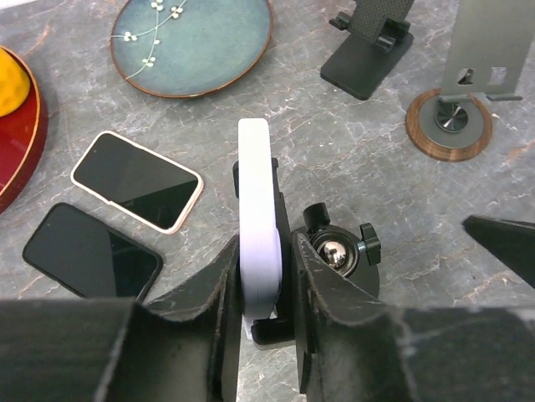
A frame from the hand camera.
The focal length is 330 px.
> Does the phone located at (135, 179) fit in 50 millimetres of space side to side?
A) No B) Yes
A
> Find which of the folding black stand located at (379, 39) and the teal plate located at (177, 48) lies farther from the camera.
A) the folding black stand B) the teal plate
B
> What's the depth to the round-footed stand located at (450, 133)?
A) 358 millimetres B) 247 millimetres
A
